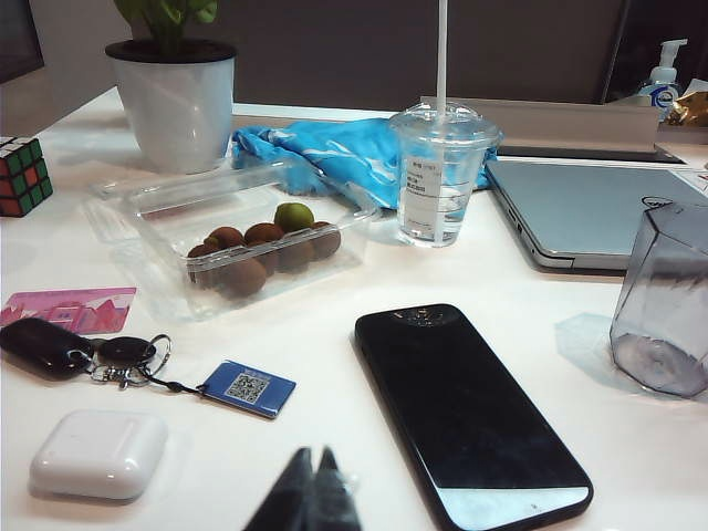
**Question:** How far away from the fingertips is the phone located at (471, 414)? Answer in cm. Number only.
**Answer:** 20.6

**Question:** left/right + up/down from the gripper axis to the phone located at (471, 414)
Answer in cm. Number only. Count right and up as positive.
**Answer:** [6.9, -13.1]

